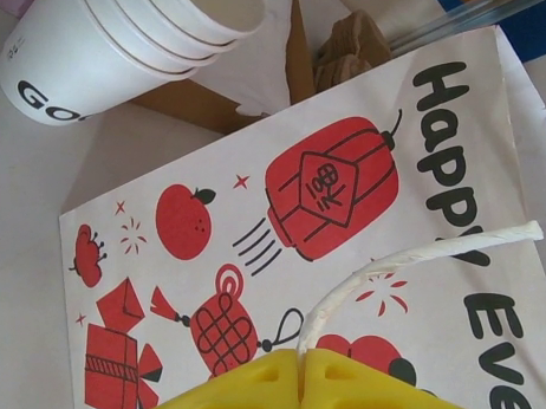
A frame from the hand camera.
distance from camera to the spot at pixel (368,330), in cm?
around 14.9 cm
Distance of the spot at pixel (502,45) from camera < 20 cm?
yes
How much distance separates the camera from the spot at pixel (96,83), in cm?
around 25.3 cm
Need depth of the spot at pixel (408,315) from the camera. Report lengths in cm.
around 14.3 cm
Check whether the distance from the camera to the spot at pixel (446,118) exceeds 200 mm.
no
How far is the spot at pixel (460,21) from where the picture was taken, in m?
around 0.859 m
